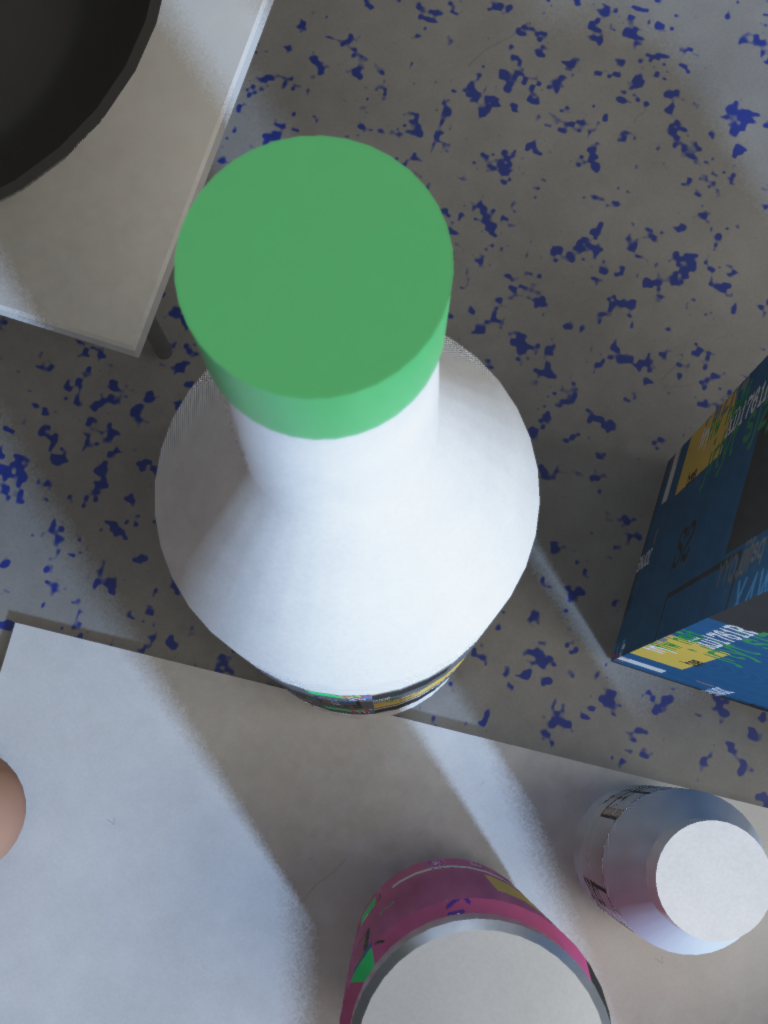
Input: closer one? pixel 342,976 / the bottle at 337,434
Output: The bottle at 337,434
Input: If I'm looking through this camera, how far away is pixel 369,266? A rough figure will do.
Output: 13 centimetres
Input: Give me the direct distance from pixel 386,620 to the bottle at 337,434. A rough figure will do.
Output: 8 centimetres
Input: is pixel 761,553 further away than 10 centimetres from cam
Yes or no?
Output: Yes
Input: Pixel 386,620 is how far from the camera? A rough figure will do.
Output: 22 centimetres
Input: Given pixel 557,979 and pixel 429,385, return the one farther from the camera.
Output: Pixel 557,979
